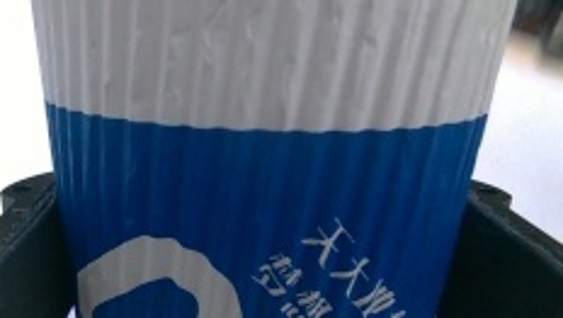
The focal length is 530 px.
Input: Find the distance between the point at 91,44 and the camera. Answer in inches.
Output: 2.5
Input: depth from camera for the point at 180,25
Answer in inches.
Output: 2.3
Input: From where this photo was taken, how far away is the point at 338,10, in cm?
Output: 5.8
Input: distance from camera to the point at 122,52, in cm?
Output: 6.1
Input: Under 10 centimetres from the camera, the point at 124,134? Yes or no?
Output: yes
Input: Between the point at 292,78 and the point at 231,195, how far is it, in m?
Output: 0.016
